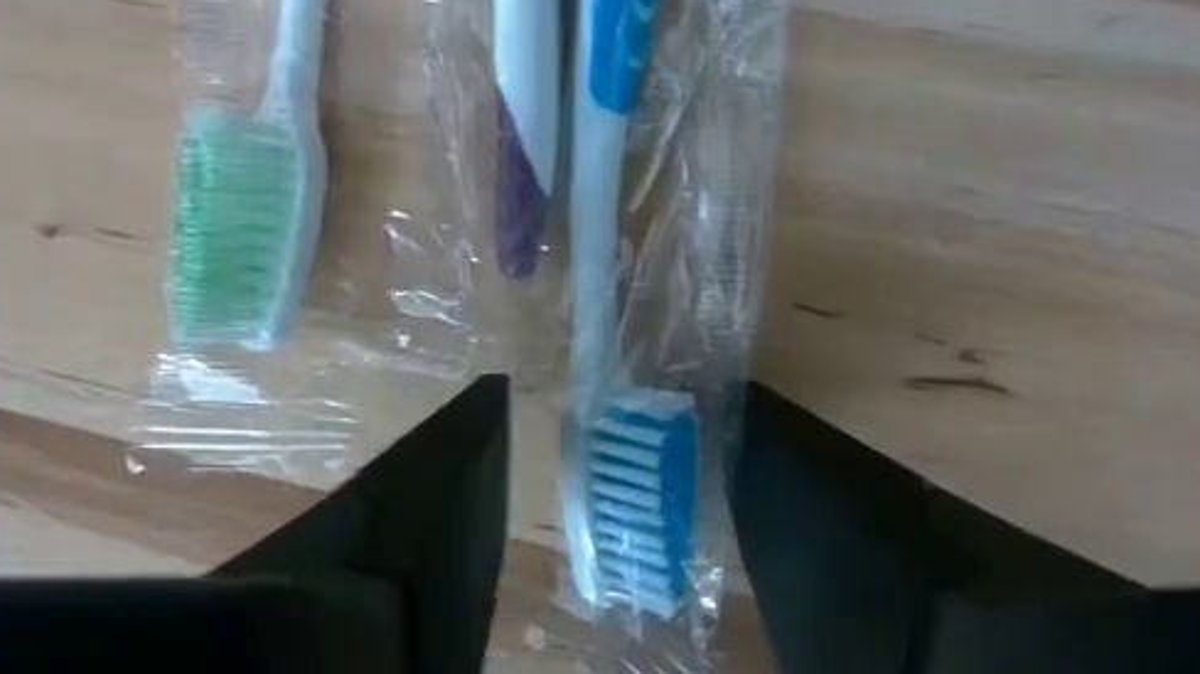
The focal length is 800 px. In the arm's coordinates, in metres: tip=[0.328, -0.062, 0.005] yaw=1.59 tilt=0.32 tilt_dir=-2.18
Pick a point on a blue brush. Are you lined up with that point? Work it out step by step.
Blue brush: pixel (633, 507)
Going straight down, the gripper lands at: (639, 419)
Error right in the picture ≈ 0.002 m
Error up in the picture ≈ -0.005 m
Picture right, in the arm's axes = (cos(yaw), sin(yaw)) = (cos(1.59), sin(1.59)) = (-0.019, 1.000)
Picture up, in the arm's axes = (-sin(yaw), cos(yaw)) = (-1.000, -0.019)
Move = error right × picture right + error up × picture up = 0.002 × (-0.019, 1.000) + (-0.005) × (-1.000, -0.019) = (0.005, 0.002) m
Goal = tip + move = (0.328, -0.062) + (0.005, 0.002) = (0.333, -0.060) m
Length of the move = √(0.005² + 0.002²) = 0.005 m
Lined up (within 0.02 m)? 0.005 < 0.02, so yes
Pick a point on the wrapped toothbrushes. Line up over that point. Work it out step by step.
Wrapped toothbrushes: pixel (611, 175)
Going straight down, the gripper lands at: (639, 419)
Error right in the picture ≈ -0.003 m
Error up in the picture ≈ 0.034 m
Picture right, in the arm's axes = (cos(yaw), sin(yaw)) = (cos(1.59), sin(1.59)) = (-0.019, 1.000)
Picture up, in the arm's axes = (-sin(yaw), cos(yaw)) = (-1.000, -0.019)
Move = error right × picture right + error up × picture up = -0.003 × (-0.019, 1.000) + 0.034 × (-1.000, -0.019) = (-0.034, -0.004) m
Goal = tip + move = (0.328, -0.062) + (-0.034, -0.004) = (0.294, -0.066) m
Length of the move = √((-0.034)² + (-0.004)²) = 0.034 m
Lined up before moving (within 0.02 m)? 0.034 ≥ 0.02, so no
